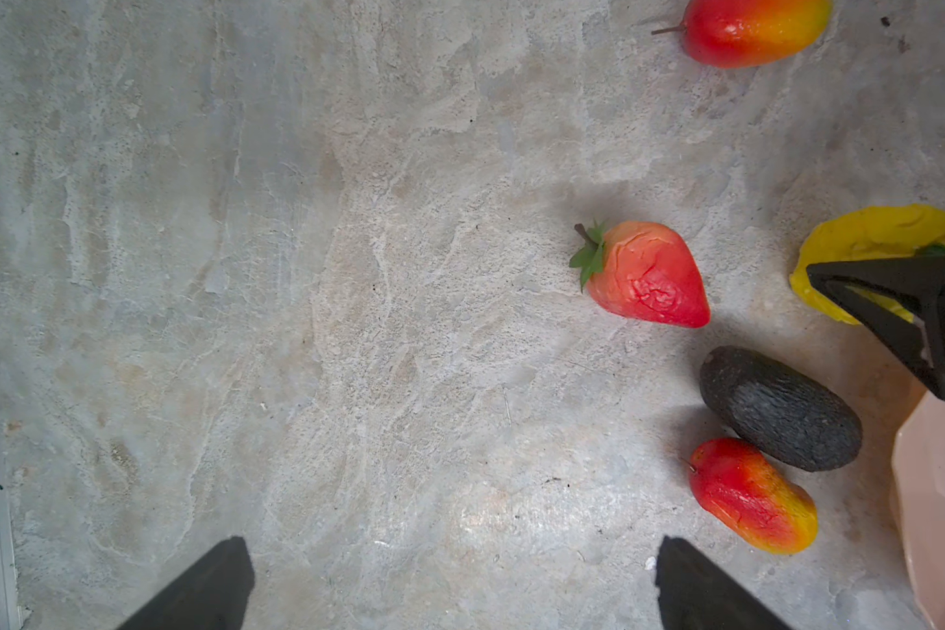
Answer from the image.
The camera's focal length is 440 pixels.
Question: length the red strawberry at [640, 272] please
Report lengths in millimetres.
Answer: close to 70 mm

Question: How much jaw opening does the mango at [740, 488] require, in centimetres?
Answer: About 4.1 cm, judging by the image.

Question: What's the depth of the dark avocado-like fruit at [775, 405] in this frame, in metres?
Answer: 0.242 m, roughly.

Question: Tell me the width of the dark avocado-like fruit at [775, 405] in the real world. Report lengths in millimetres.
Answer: Close to 46 mm.

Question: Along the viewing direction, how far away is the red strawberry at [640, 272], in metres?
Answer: The depth is 0.225 m.

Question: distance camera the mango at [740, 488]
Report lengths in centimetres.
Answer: 24.4 cm or so.

